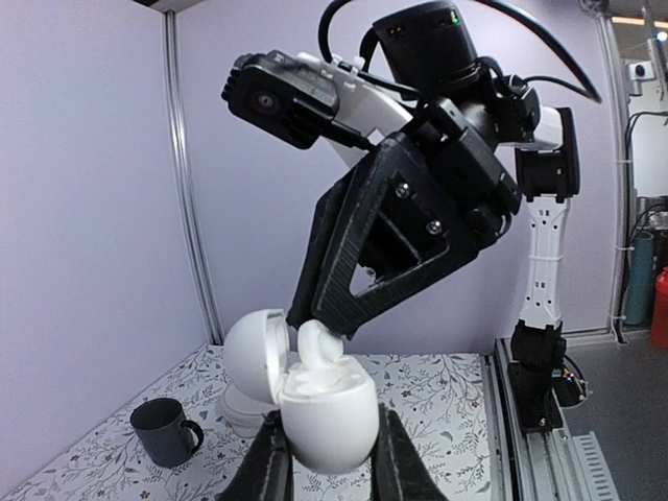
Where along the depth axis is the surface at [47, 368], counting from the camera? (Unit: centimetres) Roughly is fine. 48 centimetres.
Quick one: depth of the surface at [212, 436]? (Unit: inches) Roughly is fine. 21 inches.
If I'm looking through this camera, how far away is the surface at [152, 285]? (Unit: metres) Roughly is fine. 0.77 metres.
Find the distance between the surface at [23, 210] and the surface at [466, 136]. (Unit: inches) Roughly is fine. 27 inches.
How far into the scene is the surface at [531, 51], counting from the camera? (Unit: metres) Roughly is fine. 0.56 metres.
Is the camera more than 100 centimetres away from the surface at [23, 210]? No.
